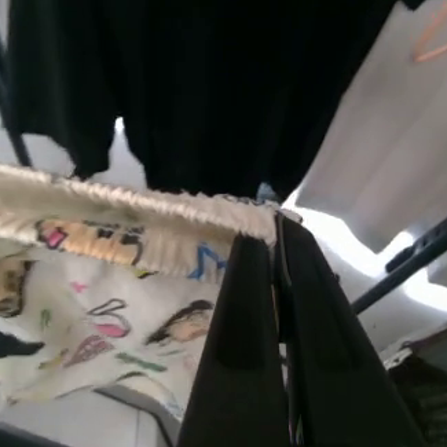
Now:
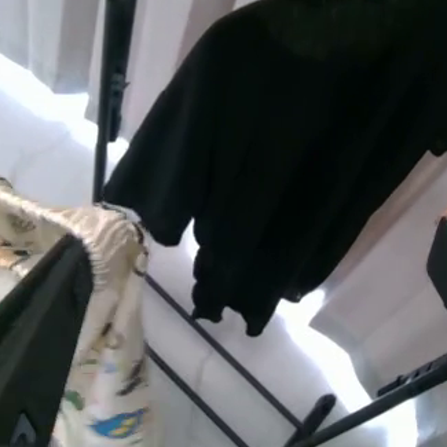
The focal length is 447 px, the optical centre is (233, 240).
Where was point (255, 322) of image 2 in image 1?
hidden
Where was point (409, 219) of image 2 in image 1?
[368, 73]
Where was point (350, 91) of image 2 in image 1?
out of view
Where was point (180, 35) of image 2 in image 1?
out of view
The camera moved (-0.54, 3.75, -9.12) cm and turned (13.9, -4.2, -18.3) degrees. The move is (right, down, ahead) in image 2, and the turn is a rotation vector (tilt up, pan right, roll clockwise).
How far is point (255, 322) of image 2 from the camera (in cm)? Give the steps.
In image 1: hidden, so can't triangulate
Depth ~ 83.3 cm
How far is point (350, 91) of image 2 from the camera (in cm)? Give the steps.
In image 1: out of view, so can't triangulate
Depth ~ 48.0 cm
